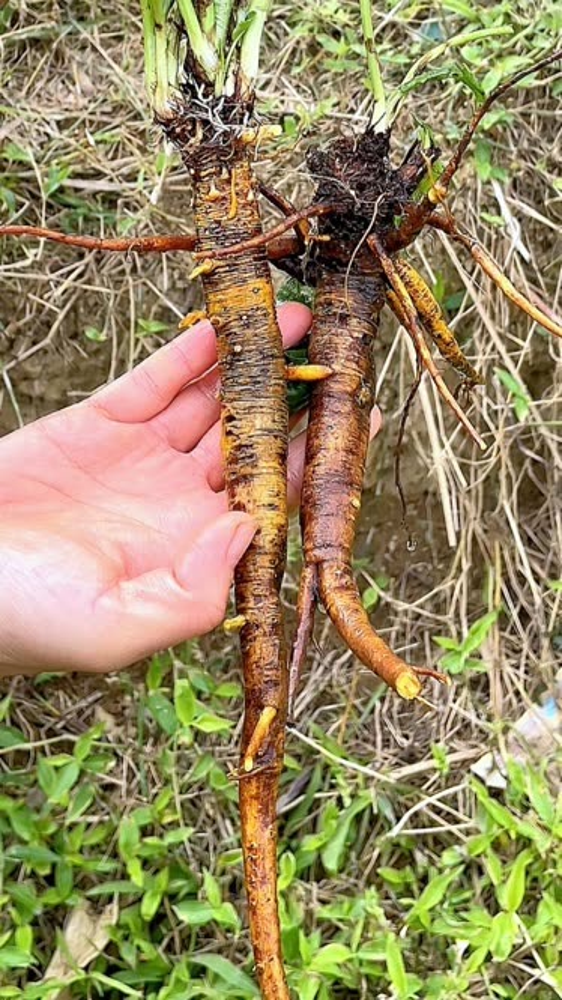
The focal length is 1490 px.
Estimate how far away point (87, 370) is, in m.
0.724
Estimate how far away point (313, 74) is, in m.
0.738
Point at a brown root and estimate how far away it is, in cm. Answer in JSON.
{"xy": [418, 336], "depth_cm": 55.1}
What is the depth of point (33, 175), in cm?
72.7
